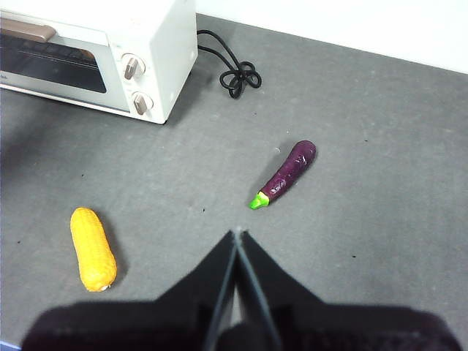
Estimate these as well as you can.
Measured across, the purple eggplant comes to 33 millimetres.
The camera's distance to the purple eggplant comes out to 548 millimetres.
The 3D distance between the yellow corn cob at x=92, y=248 and the oven at x=110, y=29 comes to 303 millimetres.
Relative to the camera, the oven sits at a depth of 456 millimetres.
